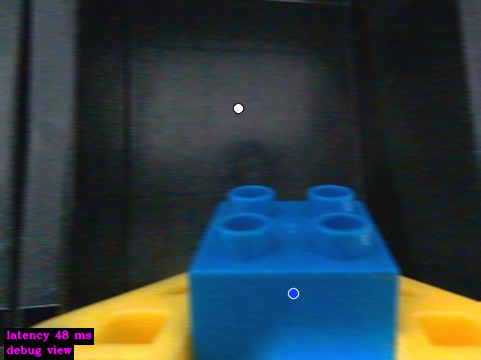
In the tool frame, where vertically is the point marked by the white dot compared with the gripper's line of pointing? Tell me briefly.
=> It's 0.8 centimeters up.
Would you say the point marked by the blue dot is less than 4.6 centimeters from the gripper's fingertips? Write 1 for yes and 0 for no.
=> 1
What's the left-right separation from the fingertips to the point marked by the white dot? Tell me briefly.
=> About 2.3 centimeters to the left.
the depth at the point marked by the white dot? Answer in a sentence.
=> The point marked by the white dot sits about 17.3 centimeters away.
